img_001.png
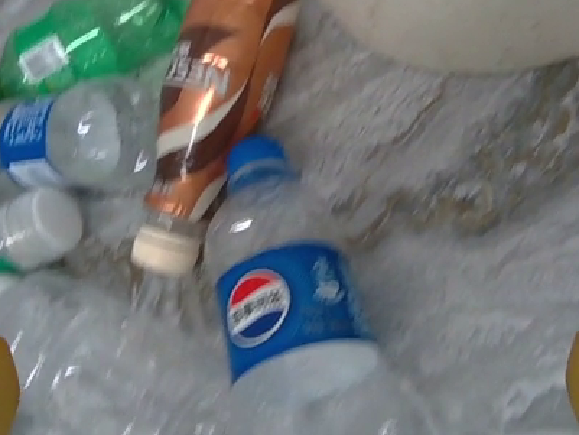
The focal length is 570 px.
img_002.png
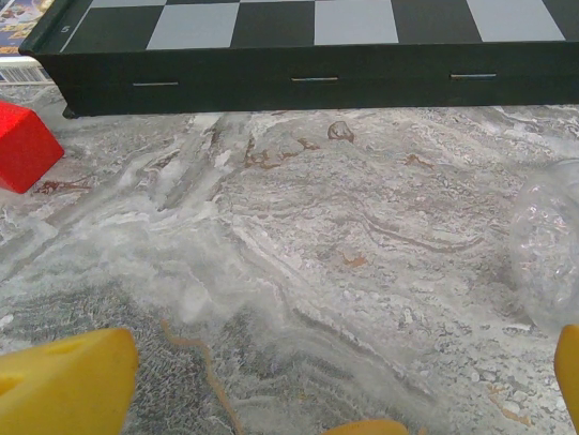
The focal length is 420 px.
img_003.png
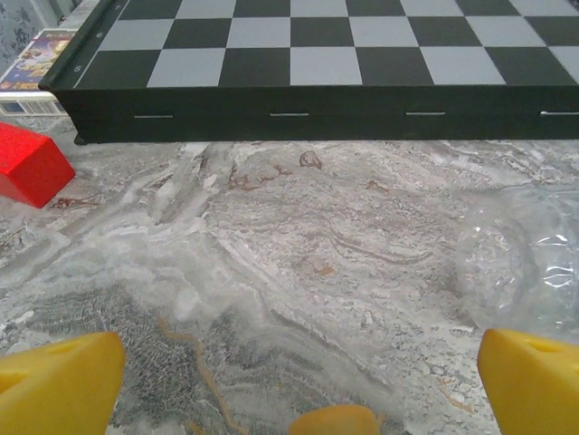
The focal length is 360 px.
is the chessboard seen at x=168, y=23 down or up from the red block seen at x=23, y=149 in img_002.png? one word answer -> up
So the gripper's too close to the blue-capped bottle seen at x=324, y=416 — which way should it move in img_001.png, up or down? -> up
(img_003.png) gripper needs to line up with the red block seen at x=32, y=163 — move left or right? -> left
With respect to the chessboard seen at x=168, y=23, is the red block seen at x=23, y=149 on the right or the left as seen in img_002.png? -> left
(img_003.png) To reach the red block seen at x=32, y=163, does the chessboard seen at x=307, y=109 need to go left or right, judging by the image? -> left
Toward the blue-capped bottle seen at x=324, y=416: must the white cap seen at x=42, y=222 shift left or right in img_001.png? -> right
